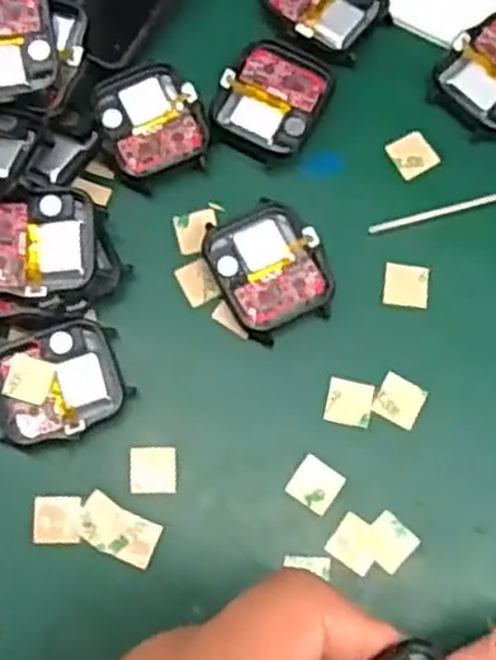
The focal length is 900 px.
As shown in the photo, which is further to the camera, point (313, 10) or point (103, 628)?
point (313, 10)

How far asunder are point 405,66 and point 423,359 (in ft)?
0.374

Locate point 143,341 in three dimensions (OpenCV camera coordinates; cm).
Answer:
(-3.7, 0.4, 32.1)

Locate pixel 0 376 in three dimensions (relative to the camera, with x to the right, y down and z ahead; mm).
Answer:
(-85, 16, 303)

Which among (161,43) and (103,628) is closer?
(103,628)

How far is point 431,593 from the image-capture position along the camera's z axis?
0.304 m

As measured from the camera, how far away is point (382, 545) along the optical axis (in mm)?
307

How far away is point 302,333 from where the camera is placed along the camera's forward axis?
323mm

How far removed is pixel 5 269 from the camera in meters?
0.296

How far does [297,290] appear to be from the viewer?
1.047 ft

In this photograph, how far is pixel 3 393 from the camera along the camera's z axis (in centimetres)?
30.3

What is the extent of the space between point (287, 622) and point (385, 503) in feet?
0.259

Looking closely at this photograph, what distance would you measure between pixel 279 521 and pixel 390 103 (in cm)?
16.2

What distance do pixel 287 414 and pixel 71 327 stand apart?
0.081 metres

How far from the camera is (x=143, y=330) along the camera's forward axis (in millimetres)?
322

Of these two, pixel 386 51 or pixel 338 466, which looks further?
pixel 386 51

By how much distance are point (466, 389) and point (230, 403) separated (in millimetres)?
83

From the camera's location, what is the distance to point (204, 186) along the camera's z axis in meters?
0.333

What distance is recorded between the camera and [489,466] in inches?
12.45

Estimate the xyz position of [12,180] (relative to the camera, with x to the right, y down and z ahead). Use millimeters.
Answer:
(-79, -50, 295)
